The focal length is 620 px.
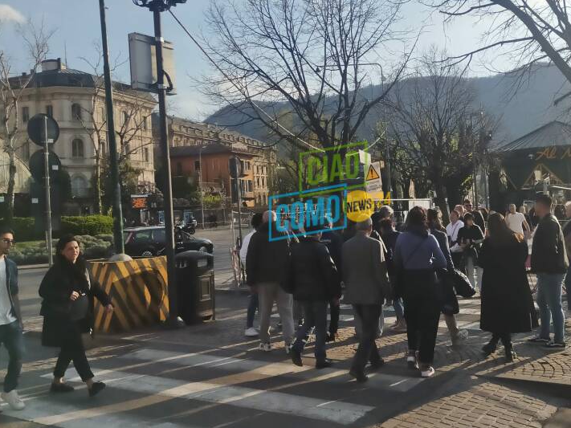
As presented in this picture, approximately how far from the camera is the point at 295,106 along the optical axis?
61.0 ft

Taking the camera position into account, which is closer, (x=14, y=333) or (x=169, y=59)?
(x=14, y=333)

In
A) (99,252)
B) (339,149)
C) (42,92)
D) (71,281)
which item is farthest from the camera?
(42,92)

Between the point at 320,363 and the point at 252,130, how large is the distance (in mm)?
15175

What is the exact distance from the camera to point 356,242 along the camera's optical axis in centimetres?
672

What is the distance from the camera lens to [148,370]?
7409 millimetres

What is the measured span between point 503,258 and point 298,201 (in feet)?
45.6

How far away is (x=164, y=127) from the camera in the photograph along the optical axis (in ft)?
32.2

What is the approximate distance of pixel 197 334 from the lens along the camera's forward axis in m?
9.40

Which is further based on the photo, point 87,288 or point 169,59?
point 169,59

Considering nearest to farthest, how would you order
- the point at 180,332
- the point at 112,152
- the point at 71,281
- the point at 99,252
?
the point at 71,281 < the point at 180,332 < the point at 112,152 < the point at 99,252

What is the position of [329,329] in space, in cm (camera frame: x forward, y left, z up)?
(896, -64, -165)

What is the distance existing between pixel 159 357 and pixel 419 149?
29.6 m

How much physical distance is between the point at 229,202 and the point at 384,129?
46402 millimetres

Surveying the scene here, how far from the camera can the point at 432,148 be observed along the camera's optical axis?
109 feet

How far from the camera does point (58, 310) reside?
6161 millimetres

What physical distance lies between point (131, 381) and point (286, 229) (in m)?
2.69

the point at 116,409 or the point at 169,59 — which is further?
the point at 169,59

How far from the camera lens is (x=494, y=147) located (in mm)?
40244

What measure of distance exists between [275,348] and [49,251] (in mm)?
6903

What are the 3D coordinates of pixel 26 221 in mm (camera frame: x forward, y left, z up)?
(36936, 14740, -382)

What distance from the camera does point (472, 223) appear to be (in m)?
11.2

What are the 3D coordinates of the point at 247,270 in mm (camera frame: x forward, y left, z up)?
(8053, 474, -714)
